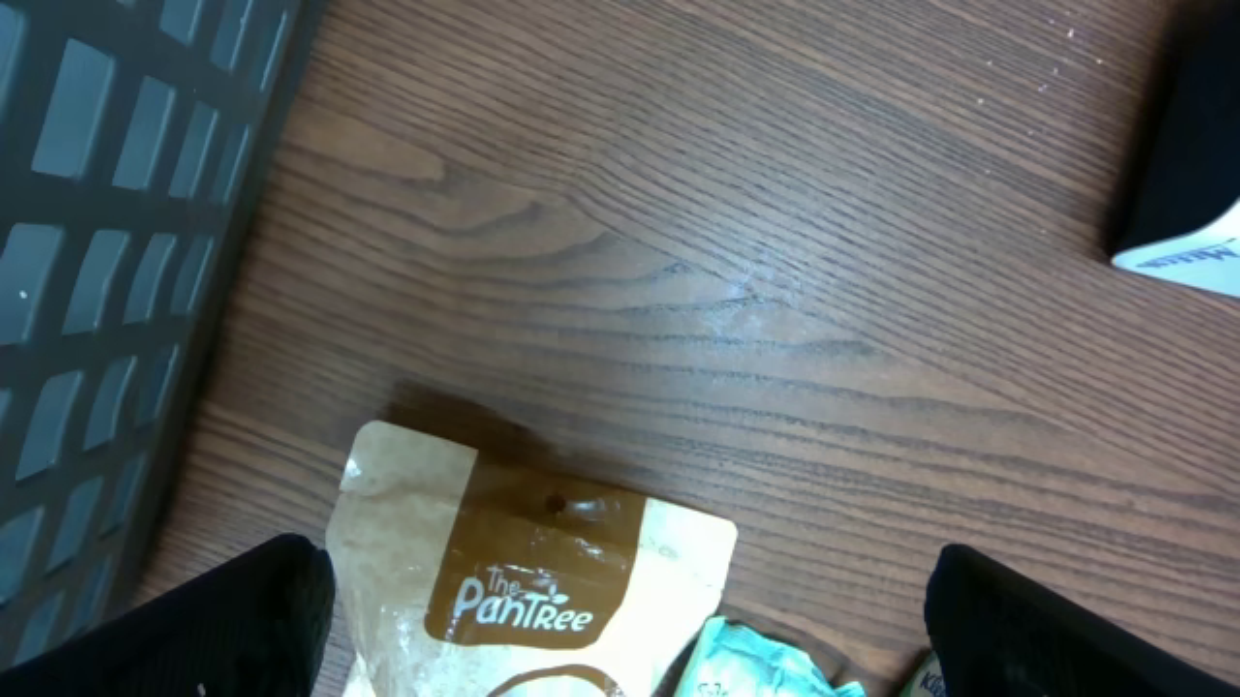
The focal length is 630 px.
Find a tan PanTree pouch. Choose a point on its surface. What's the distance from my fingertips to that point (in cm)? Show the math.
Where the fingertips would meet: pixel (615, 572), depth: about 9.5 cm
Tan PanTree pouch: pixel (531, 579), depth: about 22.6 cm
Forward = object depth - fingertip depth = 22.6 - 9.5 = 13.1 cm
Right of the fingertips: about -3.2 cm
Down from the fingertips: about 4.9 cm
Total distance = sqrt(forward^2 + right^2 + down^2) = sqrt(13.1^2 + (-3.2)^2 + 4.9^2) = 14.3 cm
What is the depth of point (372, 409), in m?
0.250
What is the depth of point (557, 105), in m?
0.243
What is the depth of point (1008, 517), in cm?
27.2
